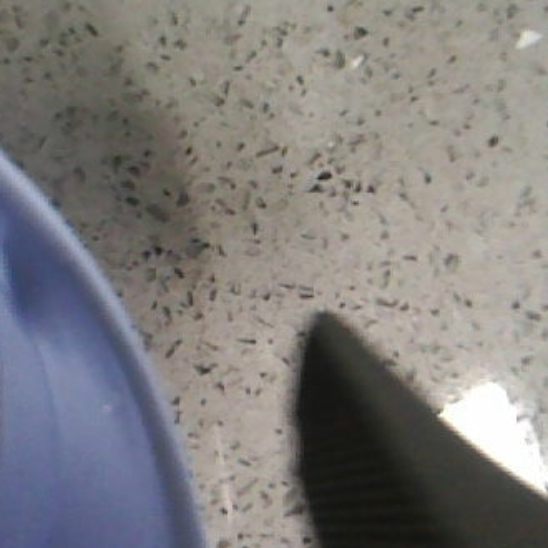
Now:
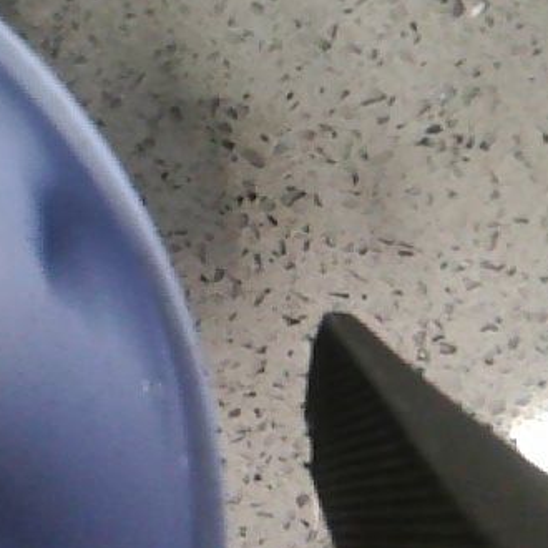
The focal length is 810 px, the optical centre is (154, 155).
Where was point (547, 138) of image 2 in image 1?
[428, 179]
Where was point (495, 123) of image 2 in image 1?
[380, 168]
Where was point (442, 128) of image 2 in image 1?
[332, 175]
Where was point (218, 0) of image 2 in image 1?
[114, 62]
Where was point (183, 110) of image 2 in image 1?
[87, 170]
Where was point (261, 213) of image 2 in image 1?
[167, 266]
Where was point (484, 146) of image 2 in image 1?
[371, 190]
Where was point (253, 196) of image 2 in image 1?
[159, 250]
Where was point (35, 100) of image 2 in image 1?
moved
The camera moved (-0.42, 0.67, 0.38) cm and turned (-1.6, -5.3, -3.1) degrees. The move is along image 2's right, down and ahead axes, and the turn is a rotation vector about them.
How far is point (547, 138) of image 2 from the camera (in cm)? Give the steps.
Match in image 1: (428, 179)
Lens distortion: small
Corrected for the turn = (428, 179) rotated by (1.6, 5.3, 3.1) degrees = (513, 174)
Shift in y = 174 - 138 = 36 px
Pixels from centre = 174 - 155 = 19 px
Depth = (focal length * move down - pixels from centre * move ahead) / shift = (810 * 0.67 - 19 * 0.38) / 36 = (542.7 - 7.22) / 36 = 535.48 / 36 = 14.9 cm
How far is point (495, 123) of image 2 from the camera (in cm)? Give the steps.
Match in image 1: (380, 168)
Lens distortion: small
Corrected for the turn = (380, 168) rotated by (1.6, 5.3, 3.1) degrees = (463, 160)
Shift in y = 160 - 123 = 37 px
Pixels from centre = 160 - 155 = 5 px
Depth = (focal length * move down - pixels from centre * move ahead) / shift = (810 * 0.67 - 5 * 0.38) / 37 = (542.7 - 1.9) / 37 = 540.8 / 37 = 14.6 cm
